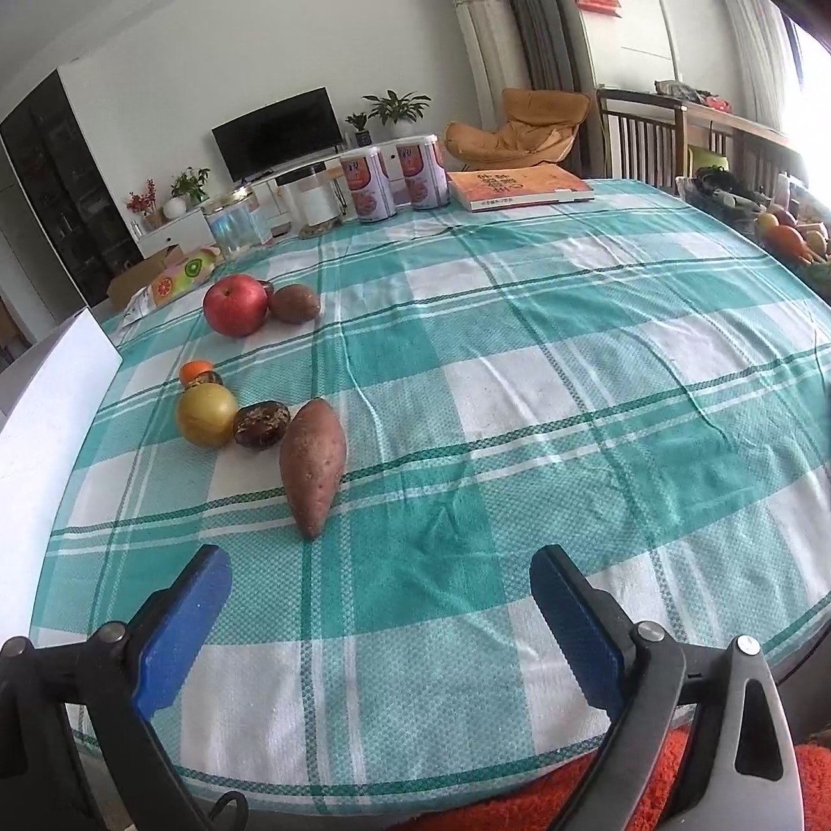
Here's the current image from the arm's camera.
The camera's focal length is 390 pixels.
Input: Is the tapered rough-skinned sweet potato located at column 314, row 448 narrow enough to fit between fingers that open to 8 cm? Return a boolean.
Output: true
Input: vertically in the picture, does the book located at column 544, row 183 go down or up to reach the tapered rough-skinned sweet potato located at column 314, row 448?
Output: down
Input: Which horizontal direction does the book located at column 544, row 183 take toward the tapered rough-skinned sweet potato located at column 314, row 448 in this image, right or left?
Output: left
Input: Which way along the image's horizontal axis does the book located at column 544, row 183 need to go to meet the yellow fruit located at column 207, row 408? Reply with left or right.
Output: left
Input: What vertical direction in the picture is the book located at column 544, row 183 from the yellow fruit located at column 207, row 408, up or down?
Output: up
